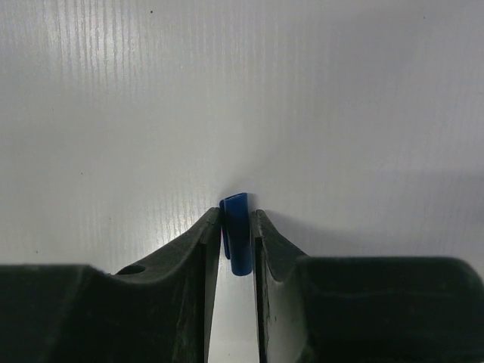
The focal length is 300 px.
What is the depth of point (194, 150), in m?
0.147
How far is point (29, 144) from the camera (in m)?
0.154
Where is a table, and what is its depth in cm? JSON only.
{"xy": [113, 91], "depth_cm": 14.4}
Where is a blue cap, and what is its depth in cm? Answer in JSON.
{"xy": [237, 240], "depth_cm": 14.9}
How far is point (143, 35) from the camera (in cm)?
13.8
